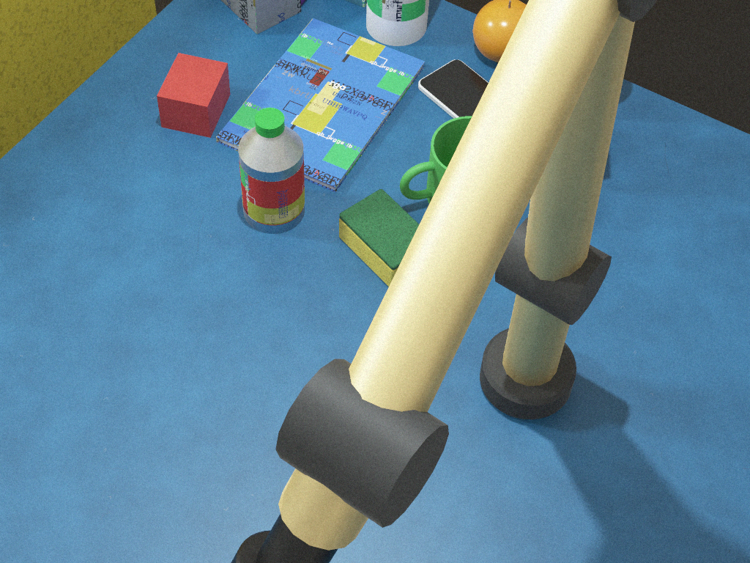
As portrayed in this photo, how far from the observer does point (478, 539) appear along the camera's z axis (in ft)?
3.839

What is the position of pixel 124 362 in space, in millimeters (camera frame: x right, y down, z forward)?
(-253, 81, 1270)

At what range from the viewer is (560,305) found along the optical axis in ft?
3.573

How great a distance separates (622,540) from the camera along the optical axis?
1174 millimetres

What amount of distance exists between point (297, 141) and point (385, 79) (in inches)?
9.37

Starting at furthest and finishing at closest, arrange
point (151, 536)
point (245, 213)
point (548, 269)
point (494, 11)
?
1. point (494, 11)
2. point (245, 213)
3. point (151, 536)
4. point (548, 269)

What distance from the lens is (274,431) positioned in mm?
1230

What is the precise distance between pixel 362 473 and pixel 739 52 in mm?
2114

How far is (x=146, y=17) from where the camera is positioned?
6.453 ft

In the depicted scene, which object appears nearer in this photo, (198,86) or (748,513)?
(748,513)

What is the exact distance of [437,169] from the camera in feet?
4.416

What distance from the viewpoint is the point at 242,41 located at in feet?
5.078

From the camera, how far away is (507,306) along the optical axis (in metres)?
1.327

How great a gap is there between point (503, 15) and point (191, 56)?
369mm

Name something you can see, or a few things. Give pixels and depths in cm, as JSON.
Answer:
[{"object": "bottle", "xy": [272, 174], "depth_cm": 129.3}, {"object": "book", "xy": [329, 97], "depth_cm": 148.3}]

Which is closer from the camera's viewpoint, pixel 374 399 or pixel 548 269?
pixel 374 399

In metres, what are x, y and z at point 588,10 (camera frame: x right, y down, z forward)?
(0.127, -0.161, 0.752)

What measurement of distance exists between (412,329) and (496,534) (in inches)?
19.39
